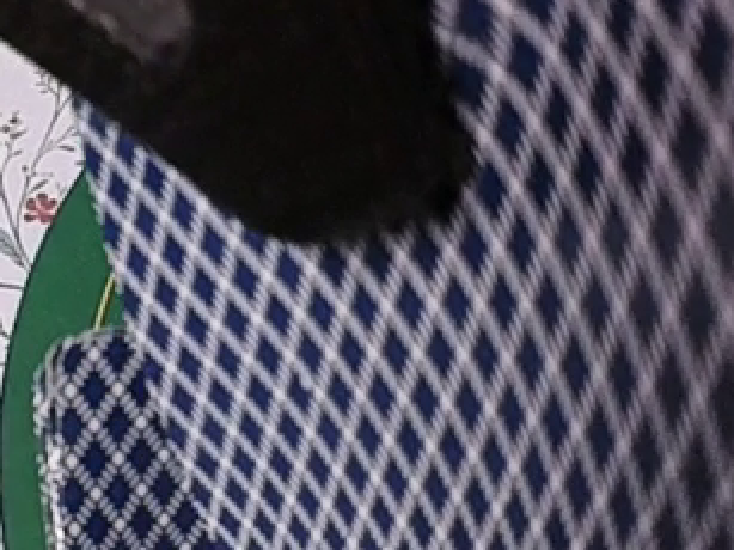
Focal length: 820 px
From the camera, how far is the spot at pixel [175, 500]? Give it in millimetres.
The spot at pixel [175, 500] sits 69mm from the camera.

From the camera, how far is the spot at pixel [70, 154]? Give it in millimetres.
The spot at pixel [70, 154] sits 342mm from the camera.

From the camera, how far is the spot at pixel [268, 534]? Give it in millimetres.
The spot at pixel [268, 534] sits 66mm from the camera.

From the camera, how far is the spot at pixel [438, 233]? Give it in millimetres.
The spot at pixel [438, 233] sits 47mm from the camera.

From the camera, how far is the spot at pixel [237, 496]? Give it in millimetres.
The spot at pixel [237, 496] sits 66mm from the camera.

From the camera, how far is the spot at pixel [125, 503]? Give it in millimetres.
The spot at pixel [125, 503] sits 67mm from the camera.

